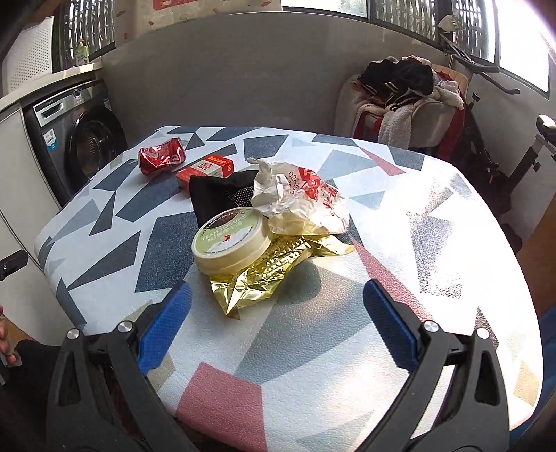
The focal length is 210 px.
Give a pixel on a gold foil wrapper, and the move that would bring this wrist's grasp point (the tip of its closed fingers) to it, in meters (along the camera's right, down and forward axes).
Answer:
[268, 275], offset (-0.010, 0.008, 0.048)

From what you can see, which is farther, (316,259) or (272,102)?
(272,102)

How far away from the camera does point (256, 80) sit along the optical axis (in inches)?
37.89

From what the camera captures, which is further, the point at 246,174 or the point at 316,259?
the point at 246,174

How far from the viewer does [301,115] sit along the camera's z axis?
114.5cm

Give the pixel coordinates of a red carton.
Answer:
(206, 171)

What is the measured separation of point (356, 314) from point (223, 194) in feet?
0.680

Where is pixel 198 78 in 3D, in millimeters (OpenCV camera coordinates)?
(-424, -766, 892)

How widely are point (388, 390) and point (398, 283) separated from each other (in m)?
0.111

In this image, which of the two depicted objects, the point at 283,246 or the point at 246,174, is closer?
the point at 283,246

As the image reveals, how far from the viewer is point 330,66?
937mm

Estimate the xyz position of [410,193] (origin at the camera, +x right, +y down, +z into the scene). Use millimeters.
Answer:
(221, -49, 307)

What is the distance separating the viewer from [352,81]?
3.032 ft

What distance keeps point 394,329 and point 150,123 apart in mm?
1375

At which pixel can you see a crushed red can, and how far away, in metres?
(162, 160), 0.369 metres

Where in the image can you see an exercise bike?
[523, 169]

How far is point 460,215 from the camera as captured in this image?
0.263m

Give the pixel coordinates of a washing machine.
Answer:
(83,139)

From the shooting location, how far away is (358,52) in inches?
34.16

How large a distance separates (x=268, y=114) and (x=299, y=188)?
3.567 feet

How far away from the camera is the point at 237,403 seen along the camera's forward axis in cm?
12.0

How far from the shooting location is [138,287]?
0.197 m

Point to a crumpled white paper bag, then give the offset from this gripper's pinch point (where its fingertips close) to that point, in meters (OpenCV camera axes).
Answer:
(301,200), offset (0.021, -0.058, 0.075)
